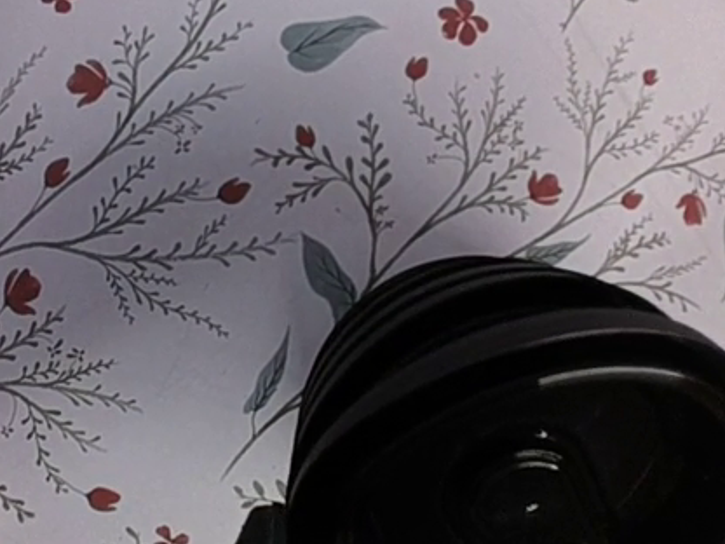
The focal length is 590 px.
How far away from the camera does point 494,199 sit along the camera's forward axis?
180 millimetres

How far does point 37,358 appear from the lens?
17.5cm

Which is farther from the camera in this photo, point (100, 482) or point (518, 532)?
point (100, 482)

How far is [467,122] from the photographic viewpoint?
0.590ft

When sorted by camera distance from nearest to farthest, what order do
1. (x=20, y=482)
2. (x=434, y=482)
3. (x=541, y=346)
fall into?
(x=541, y=346) → (x=434, y=482) → (x=20, y=482)

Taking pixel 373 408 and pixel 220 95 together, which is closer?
pixel 373 408

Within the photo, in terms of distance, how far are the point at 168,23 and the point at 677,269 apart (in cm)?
18.9

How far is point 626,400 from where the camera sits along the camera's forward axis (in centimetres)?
10.0

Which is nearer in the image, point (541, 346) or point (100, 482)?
point (541, 346)

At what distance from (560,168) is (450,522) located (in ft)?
0.387

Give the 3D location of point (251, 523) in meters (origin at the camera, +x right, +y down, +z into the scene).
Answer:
(-0.017, 0.039, 0.086)

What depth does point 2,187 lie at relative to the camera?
6.91 inches

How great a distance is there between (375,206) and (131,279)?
0.260ft

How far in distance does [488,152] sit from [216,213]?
8.6cm

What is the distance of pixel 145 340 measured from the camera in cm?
17.6

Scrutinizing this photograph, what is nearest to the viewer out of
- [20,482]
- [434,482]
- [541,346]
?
[541,346]

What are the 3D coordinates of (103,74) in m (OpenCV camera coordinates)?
(-0.086, -0.066, 0.177)

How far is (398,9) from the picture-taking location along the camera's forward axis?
180 millimetres

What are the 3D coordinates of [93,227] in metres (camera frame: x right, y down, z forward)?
(-0.086, -0.013, 0.176)

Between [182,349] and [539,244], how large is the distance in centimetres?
11.5

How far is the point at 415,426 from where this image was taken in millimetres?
86

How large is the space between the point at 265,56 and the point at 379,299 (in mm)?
84

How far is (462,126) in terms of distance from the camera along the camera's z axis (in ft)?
0.590
